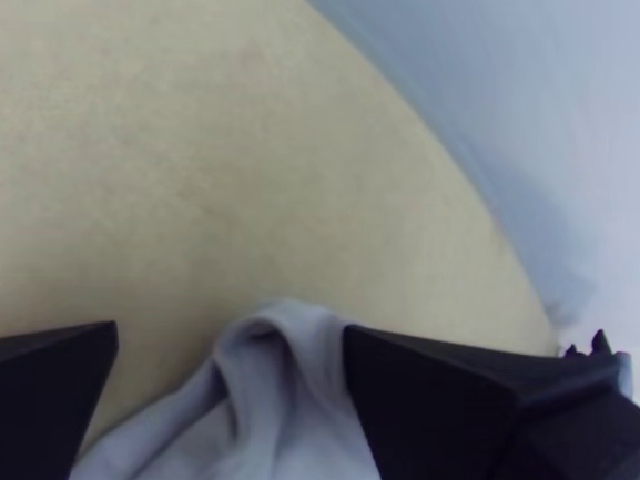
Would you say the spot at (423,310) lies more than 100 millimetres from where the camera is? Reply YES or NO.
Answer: YES
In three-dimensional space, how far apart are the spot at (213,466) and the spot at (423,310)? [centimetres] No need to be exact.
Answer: roughly 16 centimetres
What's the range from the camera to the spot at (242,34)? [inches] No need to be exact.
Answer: Somewhere near 6 inches.
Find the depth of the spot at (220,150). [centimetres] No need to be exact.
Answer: That's 15 centimetres.
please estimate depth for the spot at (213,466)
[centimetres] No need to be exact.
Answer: Depth: 12 centimetres.
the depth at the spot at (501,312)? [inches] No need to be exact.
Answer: Roughly 13 inches from the viewpoint.
